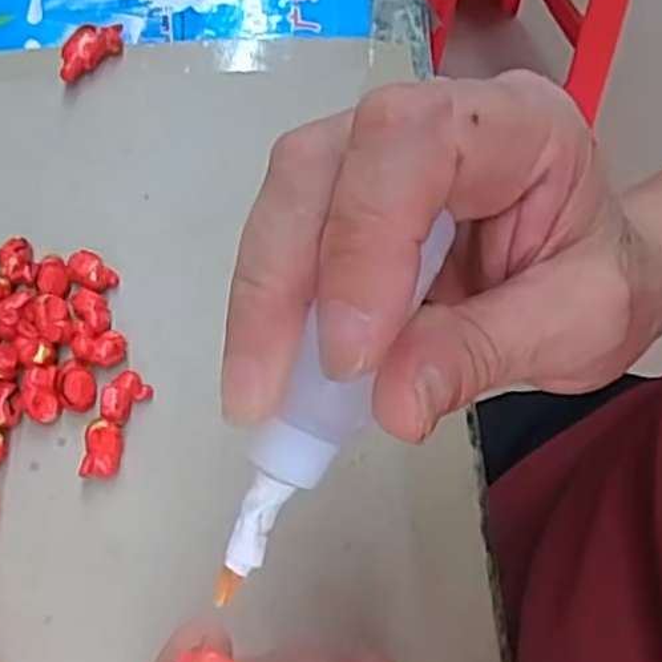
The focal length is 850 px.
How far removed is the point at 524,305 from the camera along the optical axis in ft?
0.588

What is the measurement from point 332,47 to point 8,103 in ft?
0.503

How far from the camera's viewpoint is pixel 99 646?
0.926 ft

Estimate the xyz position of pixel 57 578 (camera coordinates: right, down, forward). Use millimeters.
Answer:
(-95, 86, 288)

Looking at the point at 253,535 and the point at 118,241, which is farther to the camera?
the point at 118,241

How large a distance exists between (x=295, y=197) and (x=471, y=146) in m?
0.033

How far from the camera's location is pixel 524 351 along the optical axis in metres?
0.177

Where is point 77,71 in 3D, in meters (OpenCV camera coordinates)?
(-0.115, -0.118, 0.382)

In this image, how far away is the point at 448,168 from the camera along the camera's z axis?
0.150 meters

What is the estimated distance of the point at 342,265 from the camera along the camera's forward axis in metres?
0.150

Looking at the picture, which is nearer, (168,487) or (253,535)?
(253,535)

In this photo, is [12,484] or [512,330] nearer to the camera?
[512,330]

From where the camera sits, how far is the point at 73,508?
299mm

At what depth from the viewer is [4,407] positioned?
0.301m

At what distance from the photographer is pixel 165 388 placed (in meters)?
0.318

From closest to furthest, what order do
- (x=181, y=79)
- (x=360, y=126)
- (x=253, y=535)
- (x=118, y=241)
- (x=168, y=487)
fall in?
(x=360, y=126), (x=253, y=535), (x=168, y=487), (x=118, y=241), (x=181, y=79)

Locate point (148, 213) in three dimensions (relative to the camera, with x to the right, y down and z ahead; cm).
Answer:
(-7.8, -5.0, 36.0)

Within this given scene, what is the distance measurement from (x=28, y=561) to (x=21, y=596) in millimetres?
12

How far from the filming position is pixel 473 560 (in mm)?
315

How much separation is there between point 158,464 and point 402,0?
26.6 cm

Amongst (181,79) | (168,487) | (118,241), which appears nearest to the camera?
(168,487)

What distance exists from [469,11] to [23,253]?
1.196 m

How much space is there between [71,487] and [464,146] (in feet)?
0.690
